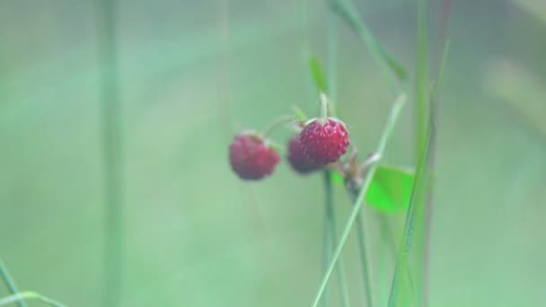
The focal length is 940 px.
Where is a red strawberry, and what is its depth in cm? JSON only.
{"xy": [251, 157], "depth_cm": 21.0}
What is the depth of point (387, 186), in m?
0.219
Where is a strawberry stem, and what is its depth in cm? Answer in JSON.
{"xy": [277, 124], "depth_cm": 20.5}
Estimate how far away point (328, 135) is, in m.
0.182
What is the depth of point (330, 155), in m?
0.184
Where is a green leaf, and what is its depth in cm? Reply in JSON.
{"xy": [391, 189], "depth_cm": 21.9}
